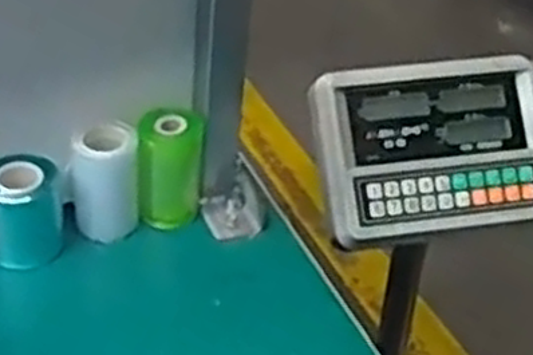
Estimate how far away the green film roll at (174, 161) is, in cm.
75.7
